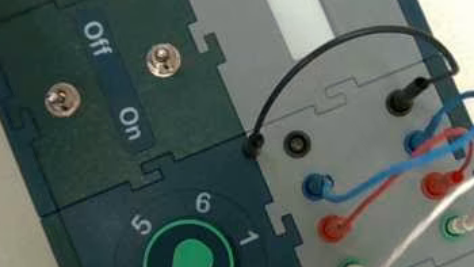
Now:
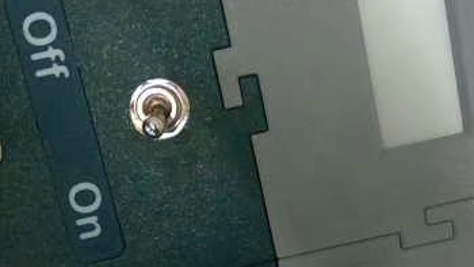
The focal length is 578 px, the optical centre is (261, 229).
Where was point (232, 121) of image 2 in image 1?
[205, 59]
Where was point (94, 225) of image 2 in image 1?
[136, 131]
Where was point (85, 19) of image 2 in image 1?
[117, 21]
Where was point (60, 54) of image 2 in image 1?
[106, 41]
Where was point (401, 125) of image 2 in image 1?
[300, 45]
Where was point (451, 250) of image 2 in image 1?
[347, 110]
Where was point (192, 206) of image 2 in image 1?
[190, 110]
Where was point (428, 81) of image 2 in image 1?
[310, 20]
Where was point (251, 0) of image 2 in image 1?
out of view
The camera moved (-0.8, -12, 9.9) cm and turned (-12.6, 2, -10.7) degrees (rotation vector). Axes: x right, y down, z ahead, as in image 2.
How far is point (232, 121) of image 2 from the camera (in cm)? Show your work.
Same point in image 1: (205, 59)
Lens distortion: small
Corrected for the turn = (205, 59) rotated by (12.6, -2, 10.7) degrees = (227, -102)
Shift in y = -102 - 121 = -223 px
Pixels from centre = -102 - 229 = -331 px
Depth = (focal length · move down - pixels from centre · move ahead) / shift = (578 · (-12) - (-331) · 9.9) / (-223) = (-6936 - (-3276.9)) / (-223) = -3659.1 / (-223) = 16.4 cm
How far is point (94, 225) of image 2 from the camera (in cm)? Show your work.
Same point in image 1: (136, 131)
Lens distortion: small
Corrected for the turn = (136, 131) rotated by (12.6, -2, 10.7) degrees = (140, -34)
Shift in y = -34 - 225 = -259 px
Pixels from centre = -34 - 229 = -263 px
Depth = (focal length · move down - pixels from centre · move ahead) / shift = (578 · (-12) - (-263) · 9.9) / (-259) = (-6936 - (-2603.7)) / (-259) = -4332.3 / (-259) = 16.7 cm
